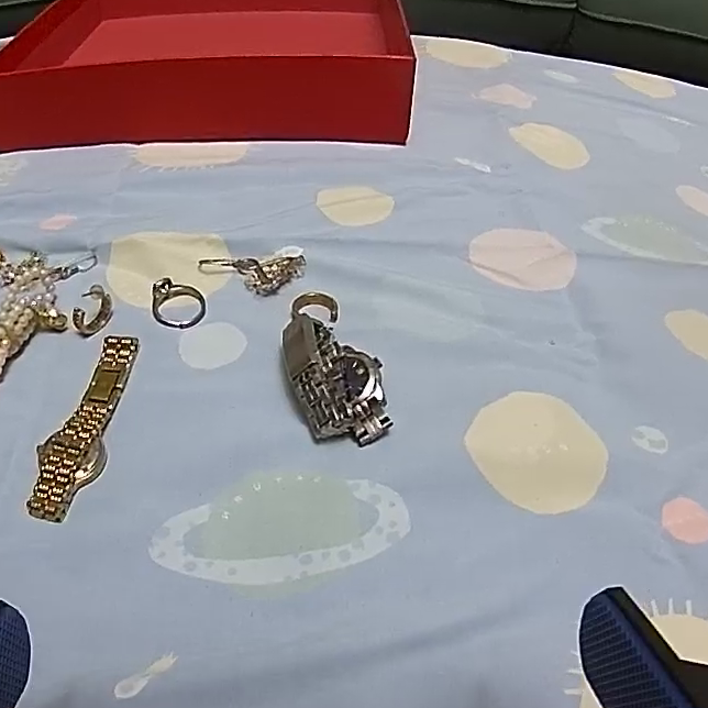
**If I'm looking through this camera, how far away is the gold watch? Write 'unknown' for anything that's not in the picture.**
About 216 millimetres

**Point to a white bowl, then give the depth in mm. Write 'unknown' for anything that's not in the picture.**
unknown

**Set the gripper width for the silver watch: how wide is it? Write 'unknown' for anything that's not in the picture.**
About 29 millimetres

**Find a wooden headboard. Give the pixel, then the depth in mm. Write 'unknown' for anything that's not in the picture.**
unknown

